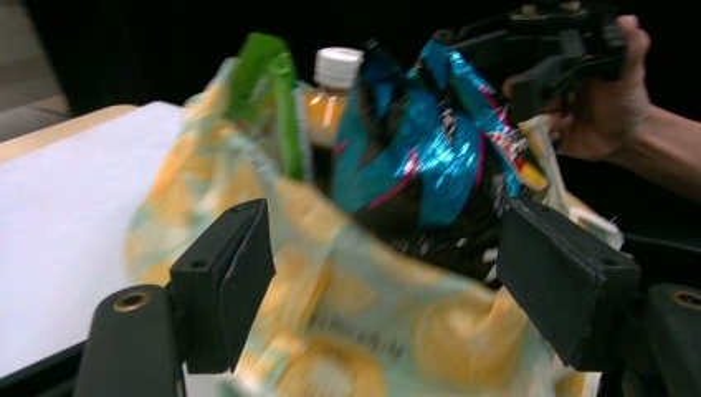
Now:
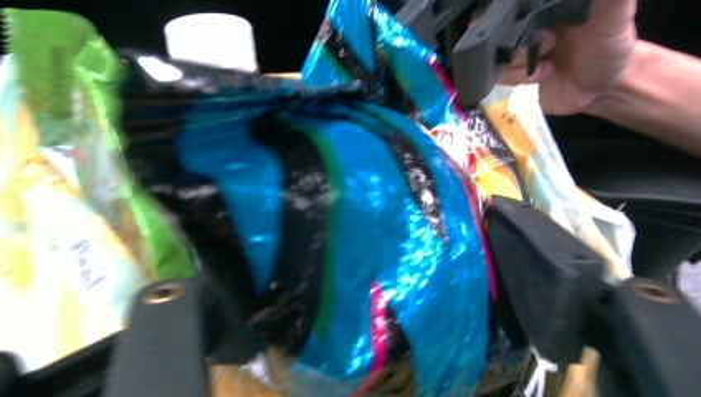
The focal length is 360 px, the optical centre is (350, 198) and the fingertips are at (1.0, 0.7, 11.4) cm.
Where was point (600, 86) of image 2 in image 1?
[619, 137]
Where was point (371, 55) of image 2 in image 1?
[444, 81]
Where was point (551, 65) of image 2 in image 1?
[572, 116]
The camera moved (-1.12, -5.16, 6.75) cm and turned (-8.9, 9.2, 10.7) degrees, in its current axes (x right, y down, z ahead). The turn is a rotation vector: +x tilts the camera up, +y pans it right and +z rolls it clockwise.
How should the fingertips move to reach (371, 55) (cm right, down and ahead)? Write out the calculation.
In image 1: (444, 81)
Lens distortion: small
With the camera's turn undone = (444, 81) rotated by (8.9, -9.2, -10.7) degrees = (359, 8)
Shift in y = 8 - 55 = -47 px
Pixels from centre = 8 - 198 = -190 px
Depth = (focal length * move down - pixels from centre * move ahead) / shift = (360 * (-5.16) - (-190) * 6.75) / (-47) = (-1857.6 - (-1282.5)) / (-47) = -575.1 / (-47) = 12.2 cm
Right of the camera = (x - centre x) * depth / focal length = (371 - 350) * 12.2 / 360 = 0.7 cm
Down from the camera = (y - centre y) * depth / focal length = (55 - 198) * 12.2 / 360 = -4.8 cm
From the fingertips = (right, down, depth) - fingertips = (0.7, -4.8, 12.2) - (1.0, 0.7, 11.4) = (-0.3, -5.5, 0.8) cm
Between the fingers? no
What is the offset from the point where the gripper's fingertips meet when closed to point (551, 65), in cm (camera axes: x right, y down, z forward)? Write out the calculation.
In image 1: (572, 116)
Lens distortion: small
With the camera's turn undone = (572, 116) rotated by (8.9, -9.2, -10.7) degrees = (486, 29)
Shift in x = 486 - 551 = -65 px
Pixels from centre = 486 - 350 = 136 px
Depth = (focal length * move right - pixels from centre * move ahead) / shift = (360 * (-1.12) - 136 * 6.75) / (-65) = (-403.2 - 918) / (-65) = -1321.2 / (-65) = 20.3 cm
Right of the camera = (x - centre x) * depth / focal length = (551 - 350) * 20.3 / 360 = 11.3 cm
Down from the camera = (y - centre y) * depth / focal length = (65 - 198) * 20.3 / 360 = -7.5 cm
From the fingertips = (right, down, depth) - fingertips = (11.3, -7.5, 20.3) - (1.0, 0.7, 11.4) = (10.3, -8.2, 8.9) cm
Between the fingers? no
